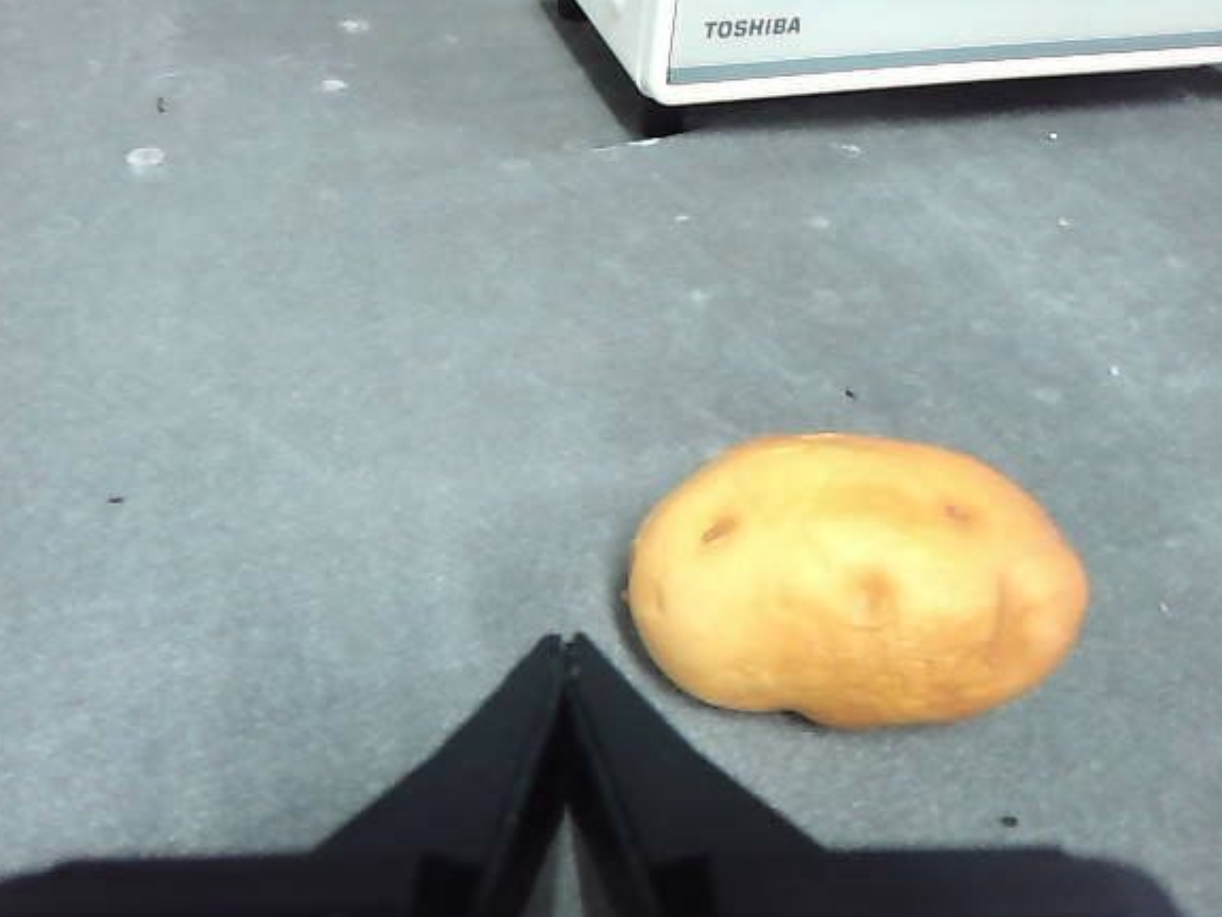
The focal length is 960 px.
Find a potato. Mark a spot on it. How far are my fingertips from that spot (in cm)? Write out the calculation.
Where the fingertips would meet: pixel (570, 704), depth ≈ 12.3 cm
Potato: pixel (856, 578), depth ≈ 18.9 cm
Forward = object depth - fingertip depth = 18.9 - 12.3 = 6.6 cm
Right of the fingertips ≈ 5.6 cm
Down from the fingertips ≈ -0.9 cm
Straight-line distance = √(forward² + right² + down²) = √(6.6² + 5.6² + (-0.9)²) = 8.7 cm
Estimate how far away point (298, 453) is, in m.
0.276
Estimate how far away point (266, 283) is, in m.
0.334
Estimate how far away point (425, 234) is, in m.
0.361
